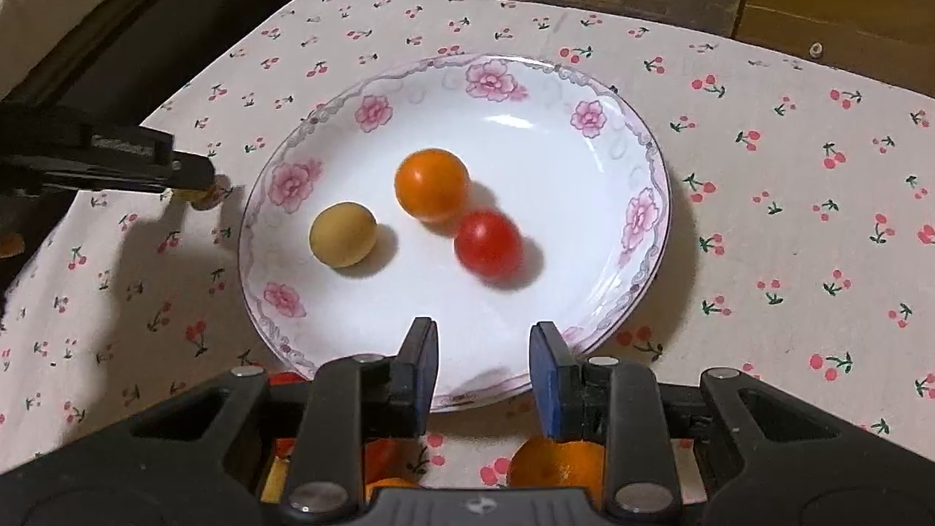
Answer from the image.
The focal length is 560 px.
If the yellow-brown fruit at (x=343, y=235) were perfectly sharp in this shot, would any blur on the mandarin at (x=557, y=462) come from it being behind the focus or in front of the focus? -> In front of the focus.
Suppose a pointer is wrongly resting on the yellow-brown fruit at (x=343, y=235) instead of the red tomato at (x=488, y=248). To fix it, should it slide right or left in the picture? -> Right.
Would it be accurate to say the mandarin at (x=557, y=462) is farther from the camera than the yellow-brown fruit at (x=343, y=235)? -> No.
